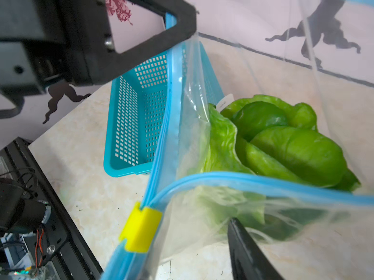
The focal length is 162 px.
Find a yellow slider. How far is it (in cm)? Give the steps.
Location: (140, 229)
Endpoints: (126, 223), (154, 236)
Size in the image = √((154 - 126)² + (236 - 223)²) = 31 px
Physical size ≈ 1.4 cm
Depth = focal length · physical size / size in the image = 162 · 1.4 / 31 = 7.3 cm
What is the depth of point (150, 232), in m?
0.08
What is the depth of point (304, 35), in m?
0.49
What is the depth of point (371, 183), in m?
0.32
